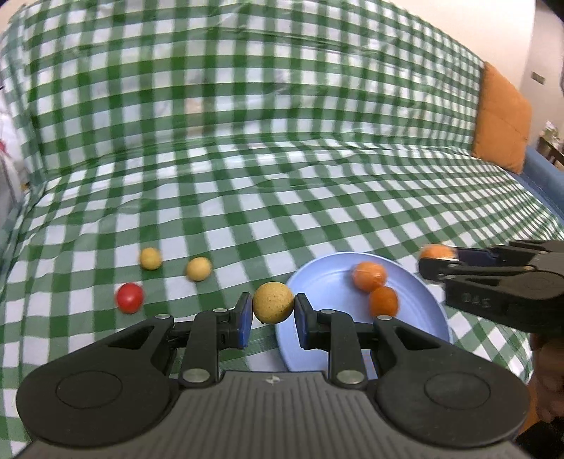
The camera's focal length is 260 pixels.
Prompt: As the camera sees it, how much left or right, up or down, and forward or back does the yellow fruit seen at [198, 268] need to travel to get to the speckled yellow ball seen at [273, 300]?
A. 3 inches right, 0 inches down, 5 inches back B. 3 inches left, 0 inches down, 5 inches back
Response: A

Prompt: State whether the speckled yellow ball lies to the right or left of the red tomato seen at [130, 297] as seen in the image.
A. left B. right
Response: B

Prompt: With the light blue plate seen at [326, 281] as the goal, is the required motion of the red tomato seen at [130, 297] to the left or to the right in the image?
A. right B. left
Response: A

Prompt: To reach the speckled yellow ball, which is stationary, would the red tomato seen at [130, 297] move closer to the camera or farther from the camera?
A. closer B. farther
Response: A

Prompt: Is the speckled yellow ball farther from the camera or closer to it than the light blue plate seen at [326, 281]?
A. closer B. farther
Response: A

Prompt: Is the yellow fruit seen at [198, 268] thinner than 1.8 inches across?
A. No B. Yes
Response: B

